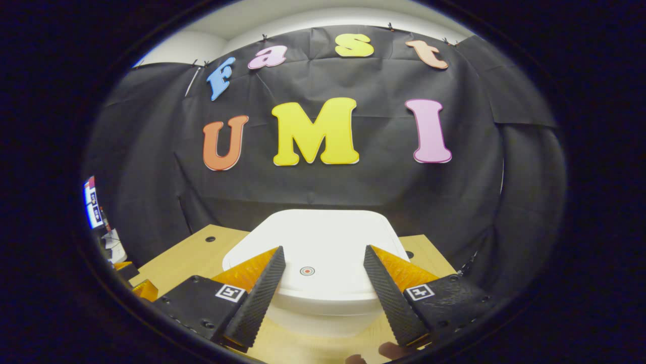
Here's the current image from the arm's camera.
What depth would a depth sensor at the camera report for pixel (312,115)? Answer: 57.6 cm.
Report the depth value at pixel (347,162). Answer: 59.4 cm.
Distance of pixel (282,209) from the lens? Answer: 67.0 cm.
For this image, determine the depth of pixel (408,77). Answer: 46.4 cm.
